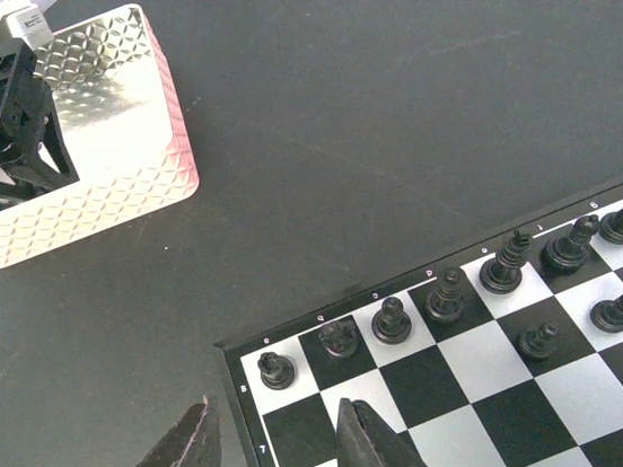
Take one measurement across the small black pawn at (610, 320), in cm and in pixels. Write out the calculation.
Physical size ≈ 1.5 cm
Endpoints: (610, 300), (610, 332)
Apparent size = 332 − 300 = 32 px
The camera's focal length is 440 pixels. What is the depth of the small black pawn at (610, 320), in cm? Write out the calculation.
Depth = focal length × physical size ÷ apparent size = 440 × 1.5 ÷ 32 = 20.6 cm
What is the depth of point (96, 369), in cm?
27.0
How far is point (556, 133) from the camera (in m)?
0.275
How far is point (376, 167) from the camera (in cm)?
29.2
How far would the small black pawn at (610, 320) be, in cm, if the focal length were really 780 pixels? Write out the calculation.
Depth = focal length × physical size ÷ apparent size = 780 × 1.5 ÷ 32 = 36.6 cm
